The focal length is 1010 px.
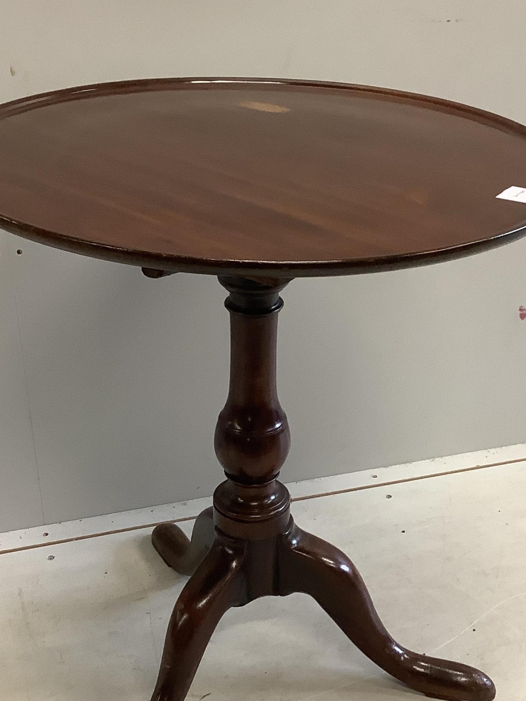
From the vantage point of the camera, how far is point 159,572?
181 centimetres

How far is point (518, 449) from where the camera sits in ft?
7.22

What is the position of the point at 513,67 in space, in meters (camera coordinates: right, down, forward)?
(0.45, -0.51, 1.84)

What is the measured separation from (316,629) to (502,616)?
1.05ft

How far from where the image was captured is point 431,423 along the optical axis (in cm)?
212

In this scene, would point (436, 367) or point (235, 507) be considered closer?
point (235, 507)

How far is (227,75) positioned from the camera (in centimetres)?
169

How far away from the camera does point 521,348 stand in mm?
2106

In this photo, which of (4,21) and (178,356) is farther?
(178,356)

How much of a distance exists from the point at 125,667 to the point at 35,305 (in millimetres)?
625

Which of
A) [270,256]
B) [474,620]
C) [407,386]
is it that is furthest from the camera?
[407,386]

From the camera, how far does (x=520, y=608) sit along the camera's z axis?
1720mm

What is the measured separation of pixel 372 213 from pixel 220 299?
82cm

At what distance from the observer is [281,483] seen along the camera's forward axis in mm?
1713

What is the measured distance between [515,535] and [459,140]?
0.88 meters

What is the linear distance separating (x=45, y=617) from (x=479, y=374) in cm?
100

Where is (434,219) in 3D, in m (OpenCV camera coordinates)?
(0.18, -0.13, 1.04)

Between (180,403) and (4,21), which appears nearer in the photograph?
(4,21)

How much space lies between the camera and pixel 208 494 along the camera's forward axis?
202 cm

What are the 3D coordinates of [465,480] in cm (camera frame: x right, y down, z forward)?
(42, 27, 209)

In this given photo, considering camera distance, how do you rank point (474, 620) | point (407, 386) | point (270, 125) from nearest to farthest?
1. point (270, 125)
2. point (474, 620)
3. point (407, 386)

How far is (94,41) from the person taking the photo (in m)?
1.61

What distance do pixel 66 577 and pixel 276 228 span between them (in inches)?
39.9
